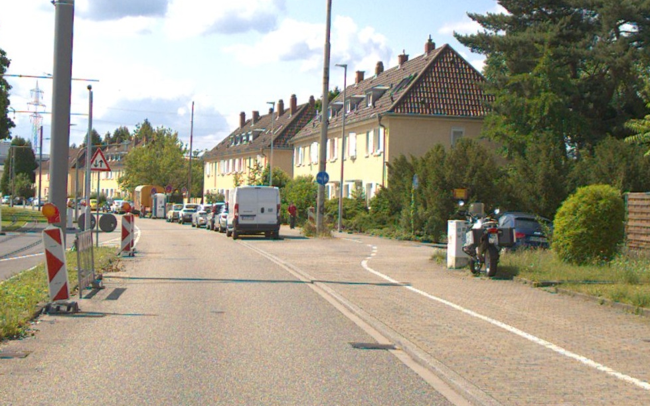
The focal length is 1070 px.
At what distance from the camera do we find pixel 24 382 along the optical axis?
917 cm

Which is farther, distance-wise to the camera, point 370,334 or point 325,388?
point 370,334

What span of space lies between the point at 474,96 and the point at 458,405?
172ft

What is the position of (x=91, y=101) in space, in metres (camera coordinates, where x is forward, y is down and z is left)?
(30.97, -2.85, 6.81)

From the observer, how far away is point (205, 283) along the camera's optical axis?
68.6 feet

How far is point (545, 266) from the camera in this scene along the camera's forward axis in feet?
78.4

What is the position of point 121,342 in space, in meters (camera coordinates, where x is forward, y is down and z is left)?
(11.82, 1.49, 2.27)

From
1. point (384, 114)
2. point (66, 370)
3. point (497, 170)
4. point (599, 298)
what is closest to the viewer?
point (66, 370)

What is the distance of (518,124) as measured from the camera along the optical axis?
175 ft

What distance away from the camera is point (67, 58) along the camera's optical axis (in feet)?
74.9

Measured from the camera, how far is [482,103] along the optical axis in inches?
2184

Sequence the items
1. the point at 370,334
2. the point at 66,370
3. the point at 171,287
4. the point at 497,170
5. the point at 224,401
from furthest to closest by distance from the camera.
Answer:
the point at 497,170
the point at 171,287
the point at 370,334
the point at 66,370
the point at 224,401

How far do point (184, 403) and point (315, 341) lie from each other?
407 cm

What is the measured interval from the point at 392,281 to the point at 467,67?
1588 inches

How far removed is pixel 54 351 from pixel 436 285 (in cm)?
1071

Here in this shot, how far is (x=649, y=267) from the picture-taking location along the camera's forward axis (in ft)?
73.3

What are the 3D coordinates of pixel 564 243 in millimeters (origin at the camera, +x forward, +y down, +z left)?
(24584, 879, -5357)

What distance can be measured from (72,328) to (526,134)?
4180cm

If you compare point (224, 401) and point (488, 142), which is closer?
point (224, 401)

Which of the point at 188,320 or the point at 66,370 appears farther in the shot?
the point at 188,320

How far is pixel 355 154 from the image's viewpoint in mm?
65177

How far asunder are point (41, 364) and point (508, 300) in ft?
30.0

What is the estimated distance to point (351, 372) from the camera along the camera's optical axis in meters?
9.89
